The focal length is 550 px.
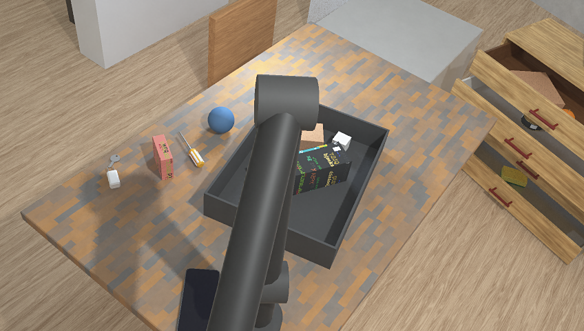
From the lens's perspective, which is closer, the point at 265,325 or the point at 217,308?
the point at 217,308

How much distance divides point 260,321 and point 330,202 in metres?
0.38

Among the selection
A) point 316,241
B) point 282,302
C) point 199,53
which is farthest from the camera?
point 199,53

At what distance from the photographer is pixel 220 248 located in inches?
45.12

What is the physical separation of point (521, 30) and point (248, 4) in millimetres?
1065

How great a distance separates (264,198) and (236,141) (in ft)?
2.35

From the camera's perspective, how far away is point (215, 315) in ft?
2.10

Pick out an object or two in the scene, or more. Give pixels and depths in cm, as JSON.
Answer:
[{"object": "box", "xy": [162, 156], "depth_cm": 120.9}, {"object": "screwdriver", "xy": [194, 154], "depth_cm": 129.2}, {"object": "ball", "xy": [221, 119], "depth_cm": 133.0}, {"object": "plug", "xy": [113, 178], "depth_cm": 121.3}]

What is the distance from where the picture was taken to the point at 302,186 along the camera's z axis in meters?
1.26

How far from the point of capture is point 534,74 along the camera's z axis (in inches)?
78.88

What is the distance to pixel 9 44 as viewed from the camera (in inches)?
97.68

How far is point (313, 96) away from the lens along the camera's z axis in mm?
694

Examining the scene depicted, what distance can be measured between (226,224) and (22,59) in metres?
1.73

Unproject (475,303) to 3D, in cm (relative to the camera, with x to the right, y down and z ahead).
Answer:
(62.9, 47.1, 187.0)

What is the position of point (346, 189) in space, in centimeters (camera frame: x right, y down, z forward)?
(13.0, 5.8, 129.9)

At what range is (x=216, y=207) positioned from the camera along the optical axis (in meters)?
1.16

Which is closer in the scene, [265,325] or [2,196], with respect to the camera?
[265,325]

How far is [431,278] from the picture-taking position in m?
1.92
